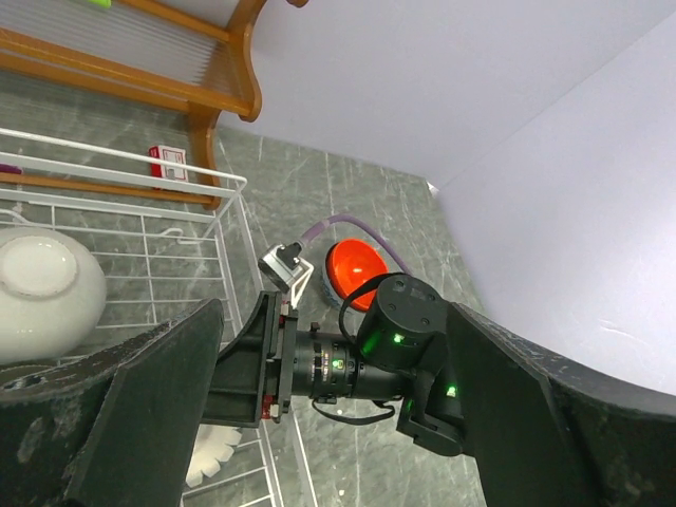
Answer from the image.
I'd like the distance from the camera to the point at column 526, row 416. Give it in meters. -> 0.098 m
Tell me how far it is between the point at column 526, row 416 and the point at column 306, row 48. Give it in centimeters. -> 61.4 cm
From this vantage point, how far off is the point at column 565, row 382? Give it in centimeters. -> 8.8 cm
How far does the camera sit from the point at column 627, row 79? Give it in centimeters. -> 76.7 cm
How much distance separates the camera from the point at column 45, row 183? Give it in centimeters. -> 44.8 cm
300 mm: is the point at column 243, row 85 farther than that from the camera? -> yes
